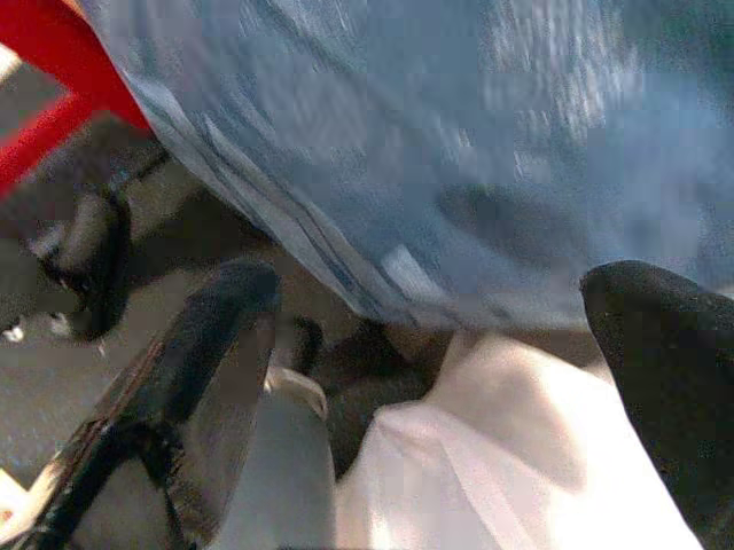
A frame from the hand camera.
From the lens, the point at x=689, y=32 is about 0.097m away.
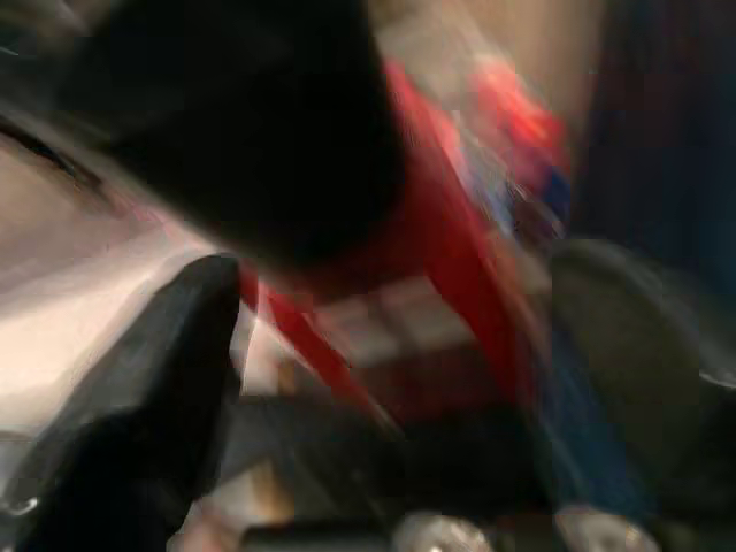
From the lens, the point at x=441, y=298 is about 0.570m away.
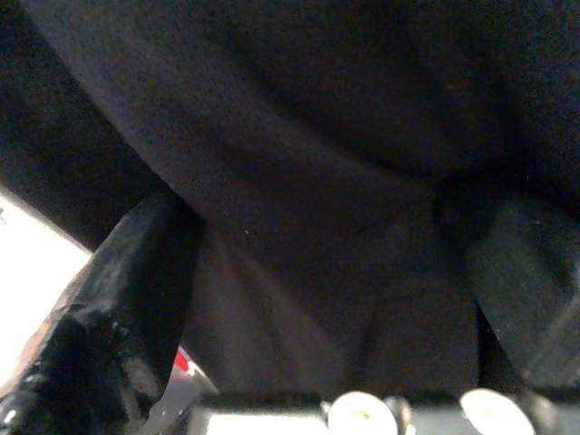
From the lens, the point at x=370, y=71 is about 0.061m away.
